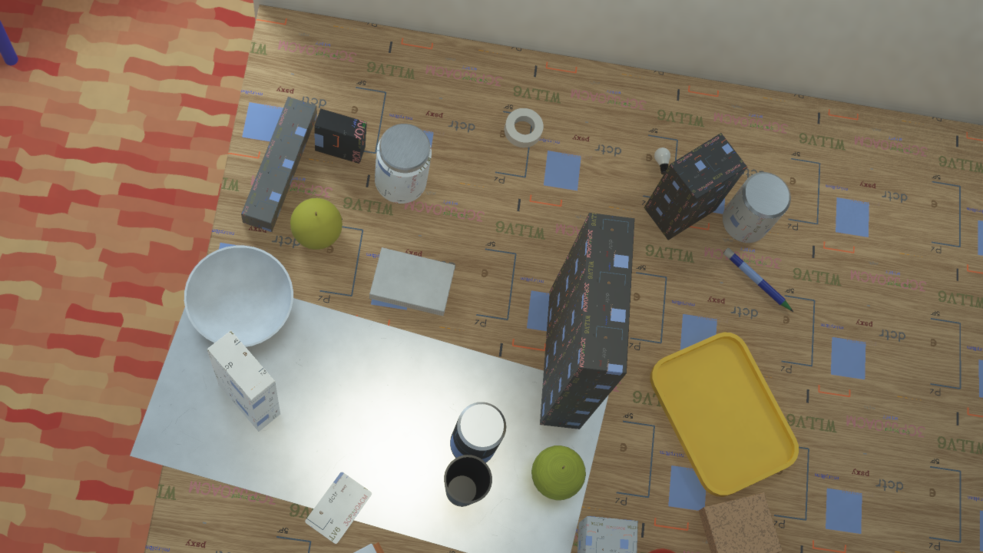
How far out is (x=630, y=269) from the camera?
161.4 cm

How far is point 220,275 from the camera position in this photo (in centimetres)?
186.9

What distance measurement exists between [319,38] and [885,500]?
3.616 ft

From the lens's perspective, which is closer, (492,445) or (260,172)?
(492,445)

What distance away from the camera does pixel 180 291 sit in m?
2.626

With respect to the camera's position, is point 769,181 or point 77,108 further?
point 77,108

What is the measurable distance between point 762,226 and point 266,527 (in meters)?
0.837

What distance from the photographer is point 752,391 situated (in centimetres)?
191.4

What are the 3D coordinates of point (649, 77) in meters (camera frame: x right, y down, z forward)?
(0.252, -0.318, 2.069)

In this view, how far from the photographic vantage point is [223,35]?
2.823m

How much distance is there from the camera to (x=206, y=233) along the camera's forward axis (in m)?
2.672

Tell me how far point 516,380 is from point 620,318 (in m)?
0.328

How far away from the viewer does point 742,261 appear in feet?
6.462

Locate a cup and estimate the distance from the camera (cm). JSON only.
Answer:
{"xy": [467, 480], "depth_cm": 182.0}

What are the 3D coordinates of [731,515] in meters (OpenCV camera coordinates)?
(0.337, 0.335, 1.819)

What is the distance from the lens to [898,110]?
2.107 metres

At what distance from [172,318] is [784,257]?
1.256 meters

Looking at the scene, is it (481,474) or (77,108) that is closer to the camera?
(481,474)
